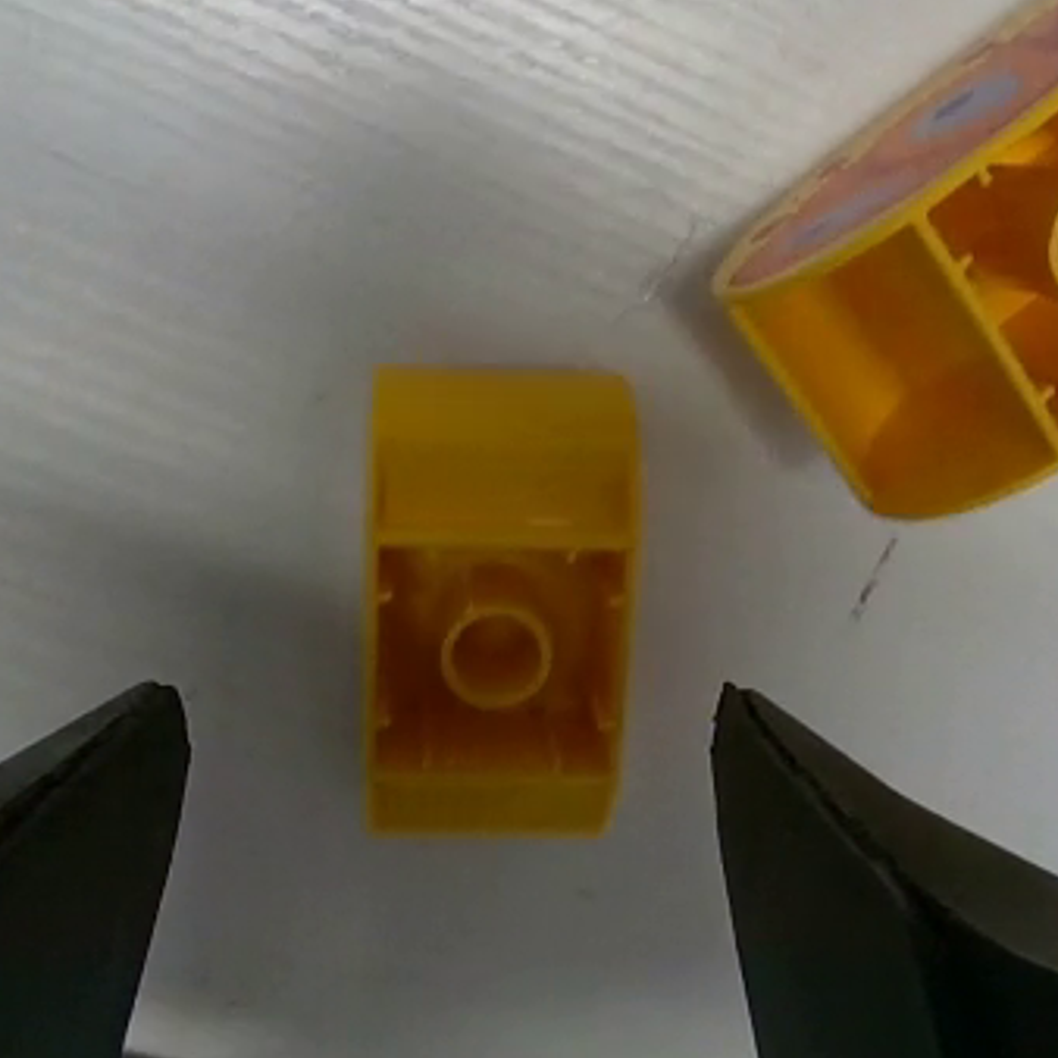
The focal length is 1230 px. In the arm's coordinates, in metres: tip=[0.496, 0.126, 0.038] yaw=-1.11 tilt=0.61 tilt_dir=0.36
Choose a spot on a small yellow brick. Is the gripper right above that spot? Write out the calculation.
Small yellow brick: at (499, 596)
Spot straight below the gripper: (446, 714)
Gap right in the picture ≈ 0.006 m
Gap up in the picture ≈ 0.016 m
Picture right, in the arm's axes = (cos(yaw), sin(yaw)) = (cos(-1.11), sin(-1.11)) = (0.445, -0.896)
Picture up, in the arm's axes = (-sin(yaw), cos(yaw)) = (0.896, 0.445)
Move = gap right · picture right + gap up · picture up = 0.006 · (0.445, -0.896) + 0.016 · (0.896, 0.445) = (0.017, 0.002) m
Target = tip + move = (0.496, 0.126) + (0.017, 0.002) = (0.513, 0.128) m
Distance to move = √(0.017² + 0.002²) = 0.017 m
Lined up (within 0.02 m)? 0.017 < 0.02, so yes
